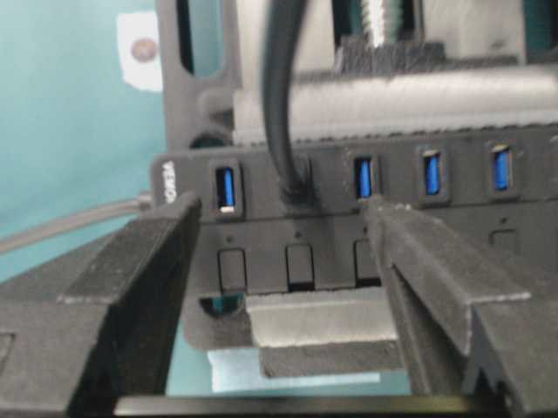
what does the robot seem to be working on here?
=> it looks like it's plugging a cable into or unplugging it from a clamped usb hub.
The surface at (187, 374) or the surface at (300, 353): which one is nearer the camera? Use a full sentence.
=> Out of the surface at (187, 374) and the surface at (300, 353), closest to the camera is the surface at (300, 353).
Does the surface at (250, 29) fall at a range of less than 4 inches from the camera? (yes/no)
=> no
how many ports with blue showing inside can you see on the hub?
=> there are four ports with blue showing.
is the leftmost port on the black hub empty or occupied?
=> empty
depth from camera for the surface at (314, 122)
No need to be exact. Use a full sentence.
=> In this image, the depth of the surface at (314, 122) is roughly 7 inches.
